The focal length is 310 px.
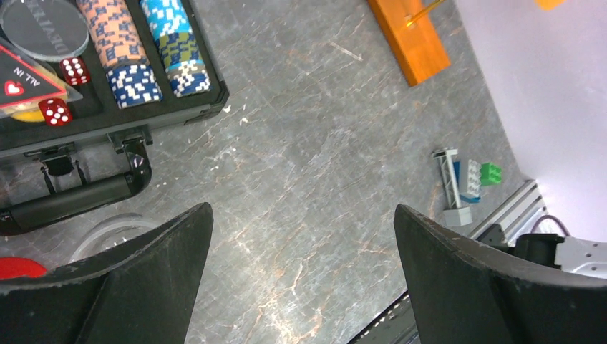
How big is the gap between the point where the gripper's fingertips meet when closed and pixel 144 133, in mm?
219

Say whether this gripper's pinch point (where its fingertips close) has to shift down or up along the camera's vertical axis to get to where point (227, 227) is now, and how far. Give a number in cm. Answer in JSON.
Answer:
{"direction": "down", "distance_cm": 4.6}

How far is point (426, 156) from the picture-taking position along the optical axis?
55.9 cm

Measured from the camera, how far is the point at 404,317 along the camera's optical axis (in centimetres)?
47.5

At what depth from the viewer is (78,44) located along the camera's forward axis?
0.27 meters

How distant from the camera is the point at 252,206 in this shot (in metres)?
0.39

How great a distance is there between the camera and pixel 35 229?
10.71 inches

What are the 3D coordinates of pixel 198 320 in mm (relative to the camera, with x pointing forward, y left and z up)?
(336, 120, -161)

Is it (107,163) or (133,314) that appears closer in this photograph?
(133,314)

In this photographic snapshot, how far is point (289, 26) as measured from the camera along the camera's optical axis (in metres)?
0.46

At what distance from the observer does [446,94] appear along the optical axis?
61.8 cm

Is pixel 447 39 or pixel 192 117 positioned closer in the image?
pixel 192 117

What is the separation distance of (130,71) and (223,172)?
145mm

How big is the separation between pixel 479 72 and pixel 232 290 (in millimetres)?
687

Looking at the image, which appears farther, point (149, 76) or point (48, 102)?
point (149, 76)

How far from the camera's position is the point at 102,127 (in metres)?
0.27

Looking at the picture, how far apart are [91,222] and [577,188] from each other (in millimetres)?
889

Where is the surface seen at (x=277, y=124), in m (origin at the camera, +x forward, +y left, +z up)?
(0.421, 0.042, 0.066)

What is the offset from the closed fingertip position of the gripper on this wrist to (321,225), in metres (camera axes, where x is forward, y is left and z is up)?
(0.280, -0.020, -0.054)

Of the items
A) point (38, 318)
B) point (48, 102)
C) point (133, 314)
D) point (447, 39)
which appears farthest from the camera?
point (447, 39)

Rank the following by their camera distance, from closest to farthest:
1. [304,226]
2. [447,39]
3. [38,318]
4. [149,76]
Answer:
[38,318] < [149,76] < [304,226] < [447,39]

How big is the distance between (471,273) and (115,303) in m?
0.09

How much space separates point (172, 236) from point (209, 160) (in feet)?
0.91

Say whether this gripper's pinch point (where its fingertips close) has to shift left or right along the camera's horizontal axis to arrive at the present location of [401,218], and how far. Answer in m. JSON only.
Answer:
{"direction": "right", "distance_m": 0.043}

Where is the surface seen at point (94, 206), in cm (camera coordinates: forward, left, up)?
(29.2, 20.3, -3.2)

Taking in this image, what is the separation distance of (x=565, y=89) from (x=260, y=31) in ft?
2.06

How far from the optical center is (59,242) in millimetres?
288
